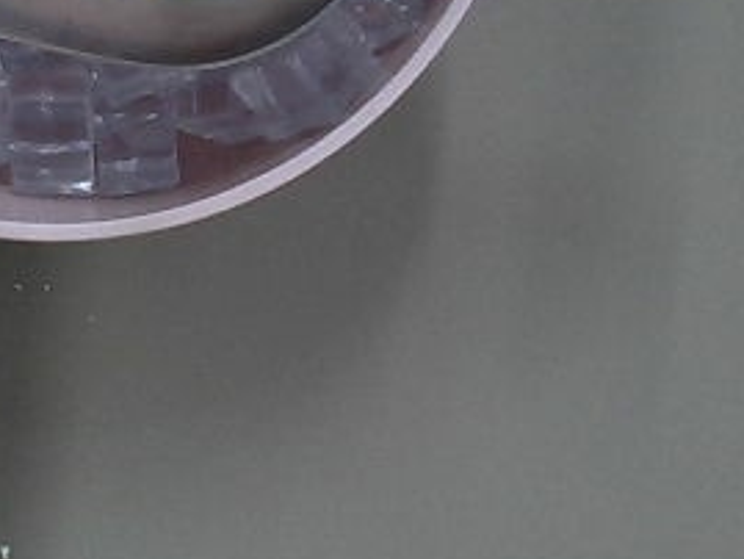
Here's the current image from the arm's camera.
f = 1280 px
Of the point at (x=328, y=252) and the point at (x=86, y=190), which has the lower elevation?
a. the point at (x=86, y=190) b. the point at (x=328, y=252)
b
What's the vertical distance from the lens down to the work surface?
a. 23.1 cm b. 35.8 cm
b
